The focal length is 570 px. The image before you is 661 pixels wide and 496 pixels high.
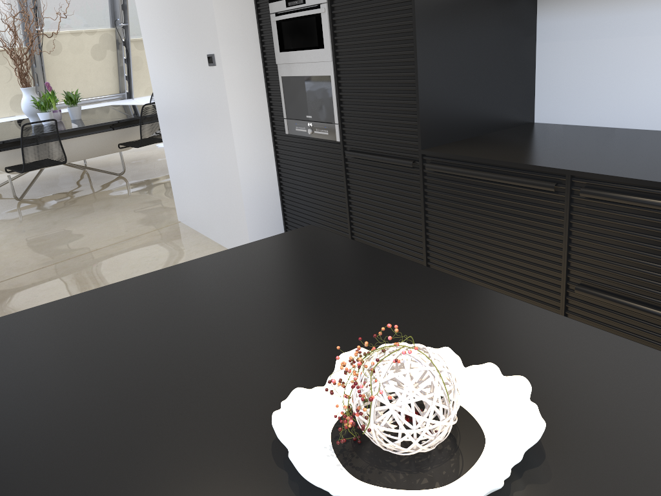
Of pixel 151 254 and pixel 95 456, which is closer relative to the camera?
pixel 95 456

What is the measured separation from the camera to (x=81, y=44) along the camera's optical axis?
9.43 metres

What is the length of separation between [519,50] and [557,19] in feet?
0.71

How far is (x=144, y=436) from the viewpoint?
0.83 m

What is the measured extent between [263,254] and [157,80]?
352 cm

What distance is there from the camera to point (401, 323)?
1.08 m

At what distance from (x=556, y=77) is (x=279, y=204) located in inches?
74.6

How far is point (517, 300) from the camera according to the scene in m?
1.12

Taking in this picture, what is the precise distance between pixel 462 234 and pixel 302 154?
132 cm

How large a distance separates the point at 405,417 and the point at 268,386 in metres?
0.23

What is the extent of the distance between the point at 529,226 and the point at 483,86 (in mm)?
867

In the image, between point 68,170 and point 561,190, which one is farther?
point 68,170

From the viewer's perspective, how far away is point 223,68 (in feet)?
11.4

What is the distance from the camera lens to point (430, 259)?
9.14ft

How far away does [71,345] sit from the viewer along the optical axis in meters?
1.12

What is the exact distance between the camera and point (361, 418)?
0.72 meters

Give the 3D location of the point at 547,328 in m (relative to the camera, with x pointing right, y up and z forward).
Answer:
(0.38, -0.14, 1.01)

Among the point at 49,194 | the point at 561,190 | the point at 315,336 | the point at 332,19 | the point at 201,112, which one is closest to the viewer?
the point at 315,336

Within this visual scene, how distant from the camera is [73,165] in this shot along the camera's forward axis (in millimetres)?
7213

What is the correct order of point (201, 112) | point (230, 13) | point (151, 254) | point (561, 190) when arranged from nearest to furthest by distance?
point (561, 190)
point (230, 13)
point (201, 112)
point (151, 254)

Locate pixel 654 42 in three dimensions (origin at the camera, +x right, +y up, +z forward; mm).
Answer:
(1386, 876, 2446)

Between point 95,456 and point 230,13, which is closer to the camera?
point 95,456

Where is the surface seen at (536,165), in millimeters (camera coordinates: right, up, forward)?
(767, 307, 2137)
